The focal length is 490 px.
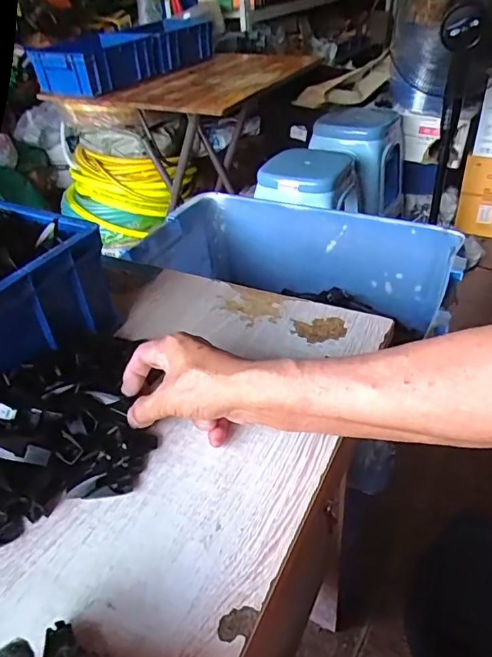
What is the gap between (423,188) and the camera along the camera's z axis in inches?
84.10

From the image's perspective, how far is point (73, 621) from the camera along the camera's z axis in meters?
0.323

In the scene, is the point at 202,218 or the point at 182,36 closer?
the point at 202,218

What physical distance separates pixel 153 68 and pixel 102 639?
5.570 feet

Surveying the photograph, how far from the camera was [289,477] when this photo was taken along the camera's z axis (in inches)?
15.67

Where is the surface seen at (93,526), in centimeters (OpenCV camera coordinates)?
(-11.8, 15.3, 37.8)

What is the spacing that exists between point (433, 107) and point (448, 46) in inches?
20.46

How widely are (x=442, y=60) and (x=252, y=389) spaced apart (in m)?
1.629

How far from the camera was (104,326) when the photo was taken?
21.24 inches

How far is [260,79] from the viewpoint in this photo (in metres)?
1.502

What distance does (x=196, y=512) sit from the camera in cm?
38.0

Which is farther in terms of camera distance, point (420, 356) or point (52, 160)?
point (52, 160)

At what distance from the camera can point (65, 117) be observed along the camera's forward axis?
72.32 inches

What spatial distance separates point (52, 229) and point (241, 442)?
0.278m

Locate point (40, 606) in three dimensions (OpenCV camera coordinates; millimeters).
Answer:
(-140, 189, 333)

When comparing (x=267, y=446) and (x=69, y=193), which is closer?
(x=267, y=446)

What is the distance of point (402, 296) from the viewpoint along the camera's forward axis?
0.890 m

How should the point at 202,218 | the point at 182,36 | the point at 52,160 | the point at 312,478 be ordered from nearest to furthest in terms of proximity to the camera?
the point at 312,478 → the point at 202,218 → the point at 182,36 → the point at 52,160

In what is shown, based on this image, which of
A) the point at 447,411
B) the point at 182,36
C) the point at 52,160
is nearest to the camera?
the point at 447,411

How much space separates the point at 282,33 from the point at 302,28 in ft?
0.639

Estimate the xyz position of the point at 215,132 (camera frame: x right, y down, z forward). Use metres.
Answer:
(-0.140, -0.904, 2.232)

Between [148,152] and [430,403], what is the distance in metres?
1.671

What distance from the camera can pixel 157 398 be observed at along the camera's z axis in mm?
397
